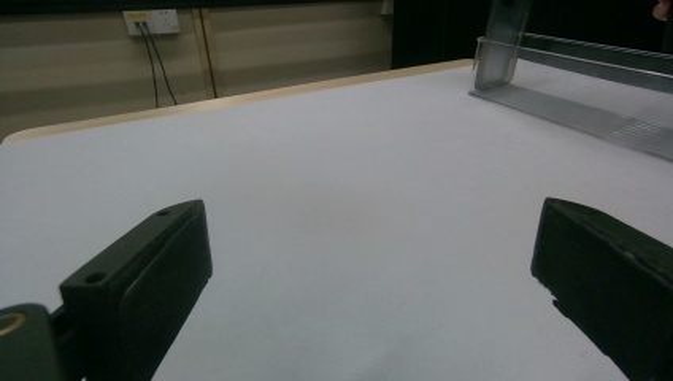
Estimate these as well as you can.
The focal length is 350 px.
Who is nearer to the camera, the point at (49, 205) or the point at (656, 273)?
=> The point at (656, 273)
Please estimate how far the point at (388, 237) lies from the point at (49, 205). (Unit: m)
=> 0.251 meters
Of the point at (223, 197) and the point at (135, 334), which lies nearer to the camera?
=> The point at (135, 334)
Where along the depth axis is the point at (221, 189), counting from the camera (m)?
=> 0.277 meters
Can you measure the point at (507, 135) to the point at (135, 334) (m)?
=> 0.387 meters
